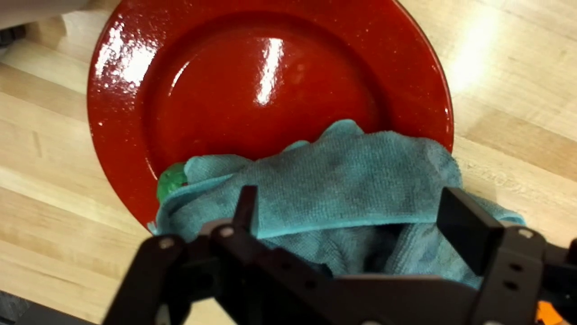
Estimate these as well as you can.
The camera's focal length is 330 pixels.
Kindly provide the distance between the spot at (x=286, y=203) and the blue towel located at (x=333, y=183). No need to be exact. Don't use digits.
Three centimetres
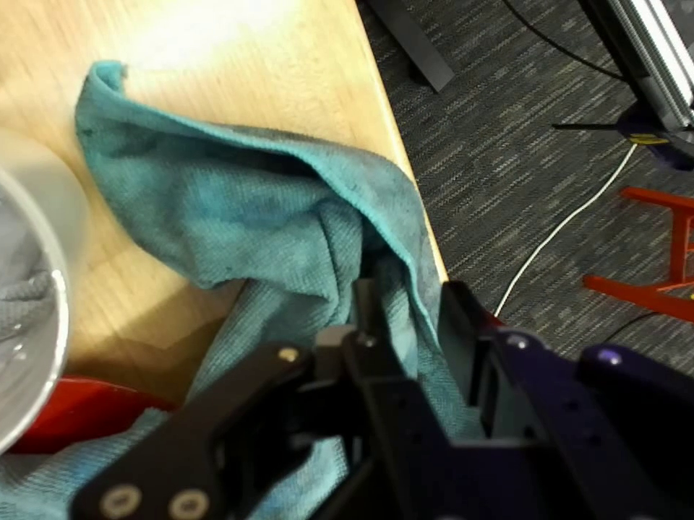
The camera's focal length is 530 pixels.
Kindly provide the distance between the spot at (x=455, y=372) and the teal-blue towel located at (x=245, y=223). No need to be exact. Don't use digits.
Eleven centimetres
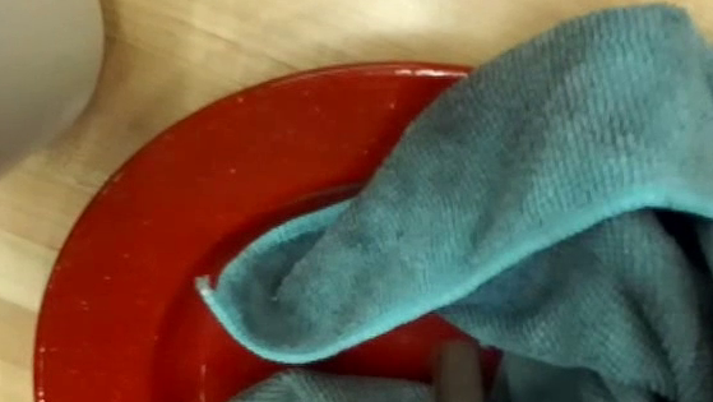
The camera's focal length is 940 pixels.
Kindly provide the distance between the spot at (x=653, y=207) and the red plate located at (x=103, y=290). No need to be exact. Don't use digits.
Eighteen centimetres
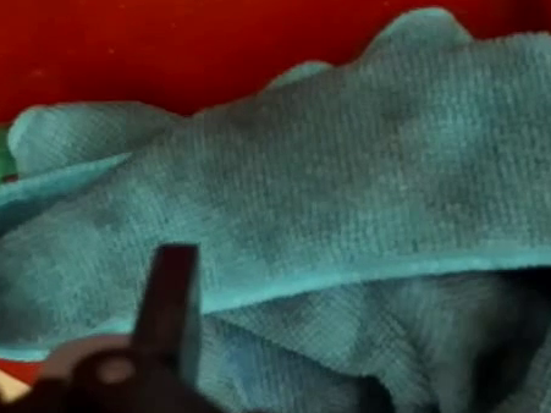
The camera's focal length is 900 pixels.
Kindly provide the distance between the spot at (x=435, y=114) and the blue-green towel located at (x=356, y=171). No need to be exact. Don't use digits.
Two centimetres
